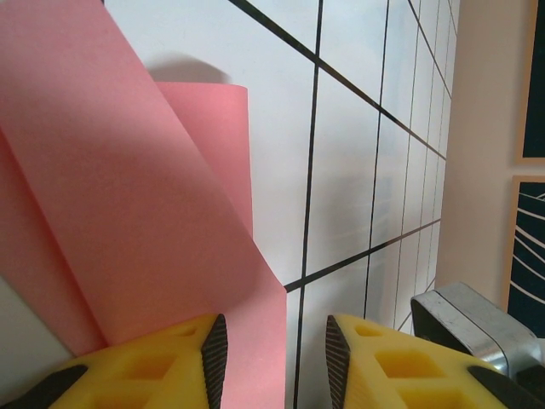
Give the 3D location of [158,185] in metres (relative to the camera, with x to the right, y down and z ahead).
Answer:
(-0.025, -0.005, 0.074)

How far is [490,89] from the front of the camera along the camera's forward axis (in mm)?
572

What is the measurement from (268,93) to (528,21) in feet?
2.148

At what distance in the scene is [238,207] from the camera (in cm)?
10.2

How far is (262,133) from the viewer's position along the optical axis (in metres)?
0.120

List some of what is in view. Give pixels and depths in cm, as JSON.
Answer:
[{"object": "paper", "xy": [129, 188], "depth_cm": 7.0}, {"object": "metal block", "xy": [477, 327], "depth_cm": 11.7}]

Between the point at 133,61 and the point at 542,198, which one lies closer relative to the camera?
the point at 133,61

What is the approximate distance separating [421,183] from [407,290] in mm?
122

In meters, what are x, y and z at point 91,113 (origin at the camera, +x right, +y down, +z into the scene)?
(-0.035, -0.018, 0.065)

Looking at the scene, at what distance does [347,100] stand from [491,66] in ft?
1.791

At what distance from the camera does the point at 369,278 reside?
24.4 cm

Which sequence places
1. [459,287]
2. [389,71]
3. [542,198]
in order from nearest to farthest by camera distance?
[459,287], [389,71], [542,198]

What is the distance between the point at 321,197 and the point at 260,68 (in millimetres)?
72

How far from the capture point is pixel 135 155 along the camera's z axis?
0.070 m

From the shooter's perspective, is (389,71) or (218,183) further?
(389,71)

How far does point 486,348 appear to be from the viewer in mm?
109

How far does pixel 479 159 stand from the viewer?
0.585 metres

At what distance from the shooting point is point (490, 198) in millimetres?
580
